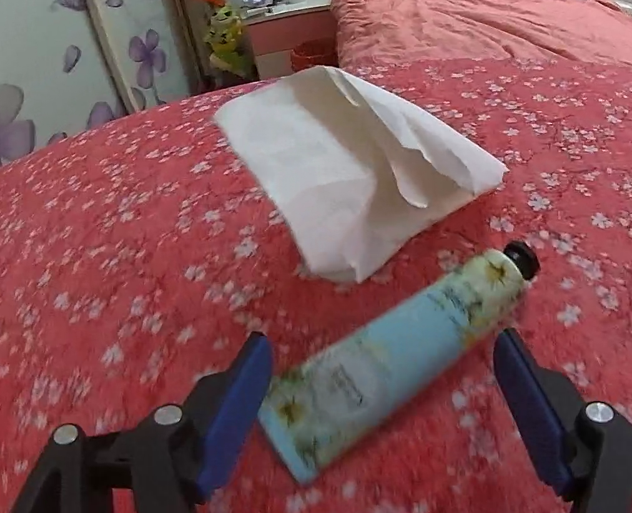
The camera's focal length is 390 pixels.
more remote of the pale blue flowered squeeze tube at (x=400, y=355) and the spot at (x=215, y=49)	spot at (x=215, y=49)
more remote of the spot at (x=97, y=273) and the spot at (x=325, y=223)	spot at (x=97, y=273)
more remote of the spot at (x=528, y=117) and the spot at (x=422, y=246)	spot at (x=528, y=117)
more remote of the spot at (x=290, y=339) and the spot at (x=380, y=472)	spot at (x=290, y=339)
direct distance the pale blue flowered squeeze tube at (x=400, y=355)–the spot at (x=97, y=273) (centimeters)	17.1
